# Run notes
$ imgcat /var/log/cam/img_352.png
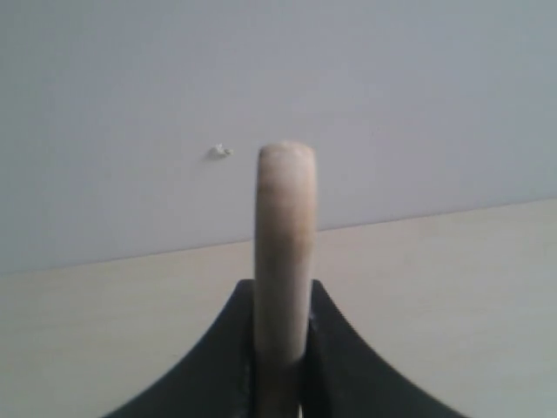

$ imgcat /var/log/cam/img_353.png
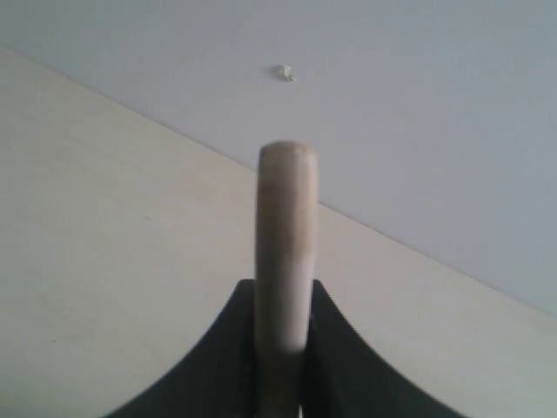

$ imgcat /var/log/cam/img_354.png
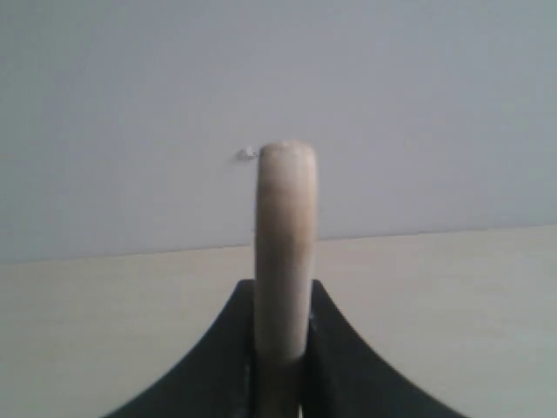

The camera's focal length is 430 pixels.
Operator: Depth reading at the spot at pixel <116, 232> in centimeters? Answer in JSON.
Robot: {"result_cm": 51.0}
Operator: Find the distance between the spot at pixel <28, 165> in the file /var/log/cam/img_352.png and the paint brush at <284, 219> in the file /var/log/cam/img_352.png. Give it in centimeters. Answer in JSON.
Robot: {"result_cm": 45.7}
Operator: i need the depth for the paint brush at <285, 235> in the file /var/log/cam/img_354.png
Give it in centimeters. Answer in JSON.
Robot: {"result_cm": 7.4}
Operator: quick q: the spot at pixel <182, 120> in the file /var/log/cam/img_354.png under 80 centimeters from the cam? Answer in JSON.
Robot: {"result": true}
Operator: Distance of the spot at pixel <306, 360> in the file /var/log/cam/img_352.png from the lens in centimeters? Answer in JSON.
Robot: {"result_cm": 9.0}
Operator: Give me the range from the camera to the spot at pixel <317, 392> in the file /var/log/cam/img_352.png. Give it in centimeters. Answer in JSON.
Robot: {"result_cm": 7.9}
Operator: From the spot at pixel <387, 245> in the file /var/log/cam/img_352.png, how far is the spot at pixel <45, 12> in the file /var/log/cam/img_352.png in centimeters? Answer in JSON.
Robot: {"result_cm": 40.7}
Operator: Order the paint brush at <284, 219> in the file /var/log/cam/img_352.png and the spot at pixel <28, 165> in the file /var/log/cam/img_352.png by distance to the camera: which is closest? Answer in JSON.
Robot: {"result": "paint brush at <284, 219> in the file /var/log/cam/img_352.png"}
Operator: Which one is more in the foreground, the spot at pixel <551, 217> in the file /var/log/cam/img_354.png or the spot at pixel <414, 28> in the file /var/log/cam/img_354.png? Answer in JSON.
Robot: {"result": "spot at pixel <414, 28> in the file /var/log/cam/img_354.png"}
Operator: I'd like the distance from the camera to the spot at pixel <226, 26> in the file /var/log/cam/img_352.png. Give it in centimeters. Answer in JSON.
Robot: {"result_cm": 39.8}
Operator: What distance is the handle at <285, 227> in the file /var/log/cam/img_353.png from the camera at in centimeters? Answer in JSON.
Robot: {"result_cm": 7.4}
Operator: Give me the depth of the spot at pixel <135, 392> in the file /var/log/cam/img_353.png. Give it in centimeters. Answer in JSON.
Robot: {"result_cm": 26.5}
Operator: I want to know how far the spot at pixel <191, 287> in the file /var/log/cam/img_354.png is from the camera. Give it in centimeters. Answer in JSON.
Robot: {"result_cm": 47.4}
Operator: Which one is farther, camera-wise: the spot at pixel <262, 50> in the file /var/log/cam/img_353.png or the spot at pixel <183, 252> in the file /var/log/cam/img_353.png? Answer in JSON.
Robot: {"result": "spot at pixel <262, 50> in the file /var/log/cam/img_353.png"}
